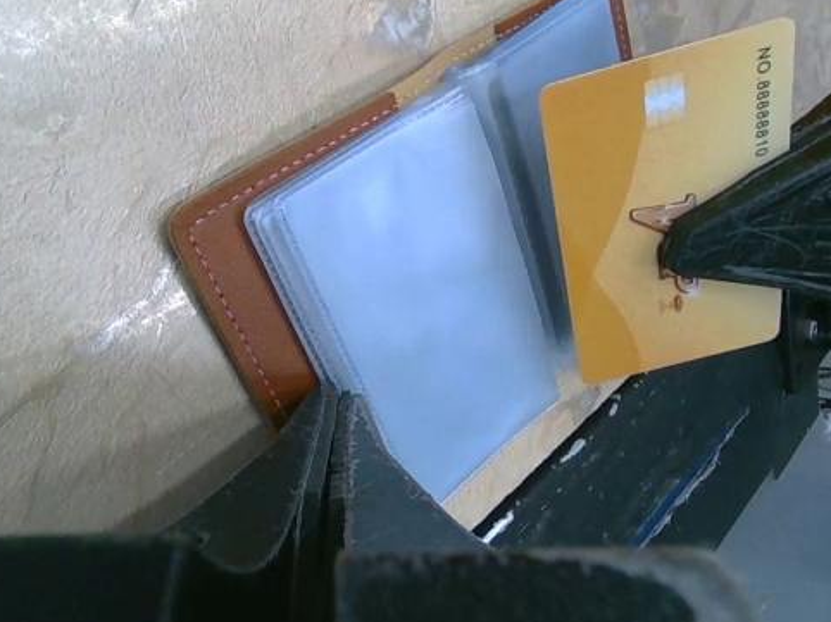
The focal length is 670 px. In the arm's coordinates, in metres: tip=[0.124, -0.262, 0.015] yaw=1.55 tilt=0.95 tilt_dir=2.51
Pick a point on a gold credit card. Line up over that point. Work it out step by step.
Gold credit card: pixel (656, 133)
Where the gripper would land: (321, 400)
Offset right in the image ≈ 0.063 m
Offset up in the image ≈ 0.061 m
Image right, in the arm's axes = (cos(yaw), sin(yaw)) = (cos(1.55), sin(1.55)) = (0.021, 1.000)
Image up, in the arm's axes = (-sin(yaw), cos(yaw)) = (-1.000, 0.021)
Move = offset right × image right + offset up × image up = 0.063 × (0.021, 1.000) + 0.061 × (-1.000, 0.021) = (-0.060, 0.064) m
Goal = tip + move = (0.124, -0.262) + (-0.060, 0.064) = (0.064, -0.198) m
Length of the move = √((-0.060)² + 0.064²) = 0.088 m
Already lined up (within 0.02 m)? 0.088 ≥ 0.02, so no
